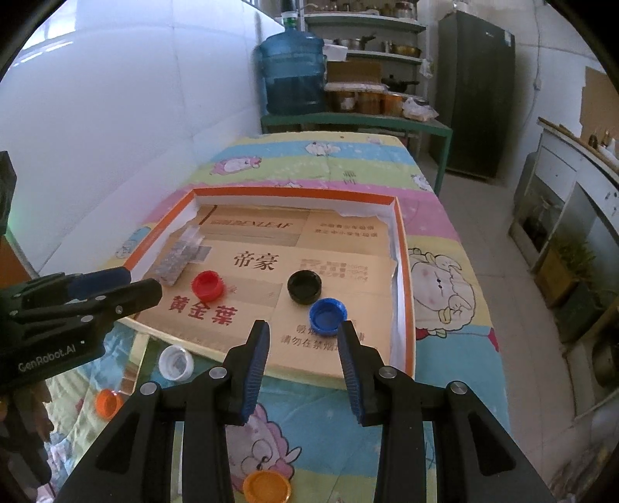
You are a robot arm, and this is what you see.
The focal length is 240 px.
To get to the spot where the blue cap @ 327,315 is, the black cap @ 305,285 should go, by the camera's axes, 1.8 centimeters to the right, 2.3 centimeters down and 1.9 centimeters back.
Since the red cap @ 208,285 won't move, the orange-rimmed shallow box @ 402,271 must go to the left in the image to meet it.
To place the white cap @ 176,363 at the blue cap @ 327,315, the robot would have to move it horizontally to the right in the image.
Vertical direction in the photo, the black cap @ 305,285 to the white cap @ 176,363: down.
Looking at the image, the red cap @ 208,285 is positioned relative to the white cap @ 176,363 in this vertical direction: up.
